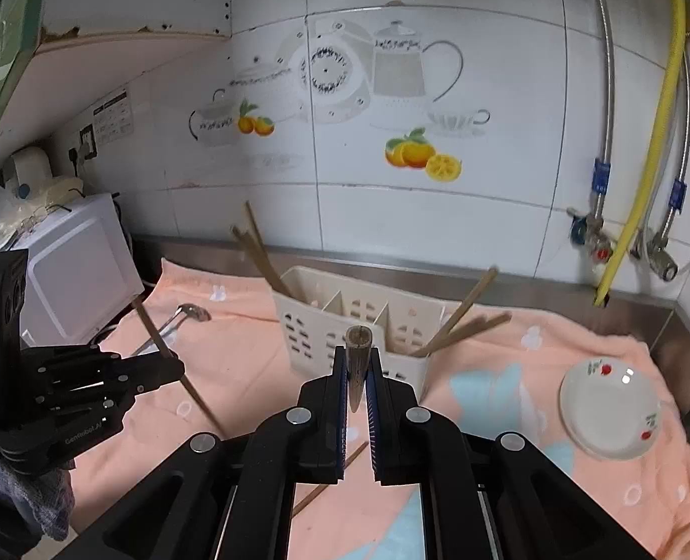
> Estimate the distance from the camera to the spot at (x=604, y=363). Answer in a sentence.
The spot at (x=604, y=363) is at a depth of 13.1 inches.
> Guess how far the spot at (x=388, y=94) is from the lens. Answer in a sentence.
The spot at (x=388, y=94) lies at roughly 13.0 inches from the camera.
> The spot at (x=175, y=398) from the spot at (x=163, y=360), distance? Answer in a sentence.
Between the spot at (x=175, y=398) and the spot at (x=163, y=360), the distance is 10.3 inches.
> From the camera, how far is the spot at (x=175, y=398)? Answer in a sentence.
The camera sees the spot at (x=175, y=398) at a depth of 14.9 inches.
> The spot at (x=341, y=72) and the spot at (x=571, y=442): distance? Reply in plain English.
Straight-line distance, the spot at (x=341, y=72) to the spot at (x=571, y=442): 22.1 inches.
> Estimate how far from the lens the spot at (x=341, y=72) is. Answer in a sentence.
The depth of the spot at (x=341, y=72) is 12.9 inches.
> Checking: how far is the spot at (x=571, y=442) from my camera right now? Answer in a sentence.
The distance from the camera to the spot at (x=571, y=442) comes out to 10.8 inches.
